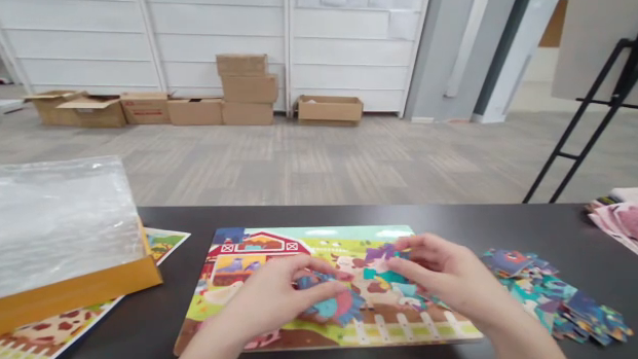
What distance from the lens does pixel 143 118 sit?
2791mm

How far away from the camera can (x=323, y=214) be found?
166.3 cm

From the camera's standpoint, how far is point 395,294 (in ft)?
1.254

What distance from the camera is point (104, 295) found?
0.360 metres

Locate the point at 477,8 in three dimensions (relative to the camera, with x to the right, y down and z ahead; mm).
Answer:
(1222, -1750, 2464)

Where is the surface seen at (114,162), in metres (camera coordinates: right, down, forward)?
(-0.269, -0.030, 0.412)

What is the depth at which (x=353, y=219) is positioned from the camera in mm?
1650

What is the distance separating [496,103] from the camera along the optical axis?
3040 millimetres

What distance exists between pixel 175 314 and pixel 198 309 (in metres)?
0.024

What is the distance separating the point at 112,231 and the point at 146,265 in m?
0.076

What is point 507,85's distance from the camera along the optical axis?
2.985 metres

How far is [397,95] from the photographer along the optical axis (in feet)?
10.112

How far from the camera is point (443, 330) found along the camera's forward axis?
1.116 ft

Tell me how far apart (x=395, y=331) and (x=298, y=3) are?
2923mm

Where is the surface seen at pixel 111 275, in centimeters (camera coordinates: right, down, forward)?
(-23.7, 14.4, 35.9)
